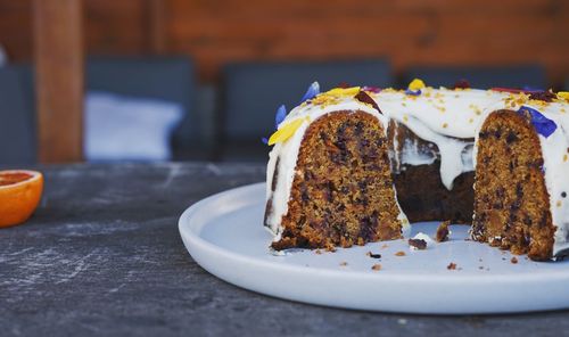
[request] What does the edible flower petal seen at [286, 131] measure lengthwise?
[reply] 26 millimetres
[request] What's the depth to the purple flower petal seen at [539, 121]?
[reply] 717 millimetres
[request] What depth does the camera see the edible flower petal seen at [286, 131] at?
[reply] 756 millimetres
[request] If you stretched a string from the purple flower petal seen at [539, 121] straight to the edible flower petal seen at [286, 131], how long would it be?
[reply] 140 millimetres
